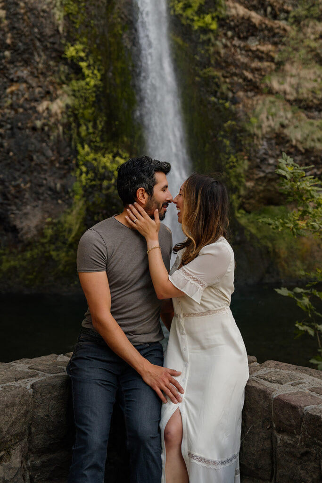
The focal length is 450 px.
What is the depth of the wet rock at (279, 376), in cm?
235.9
